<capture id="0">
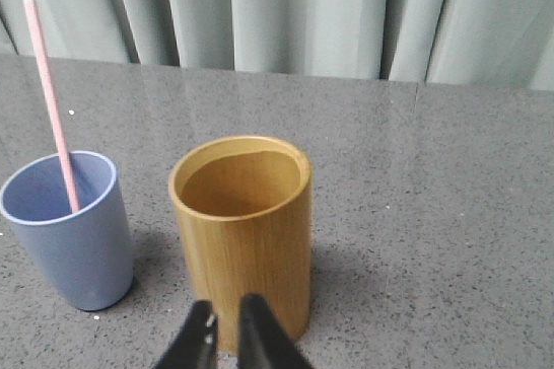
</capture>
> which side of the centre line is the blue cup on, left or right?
Left.
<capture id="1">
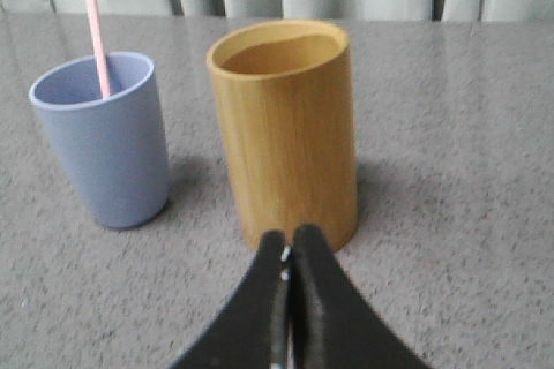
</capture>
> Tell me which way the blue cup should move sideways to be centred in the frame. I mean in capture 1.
Right.
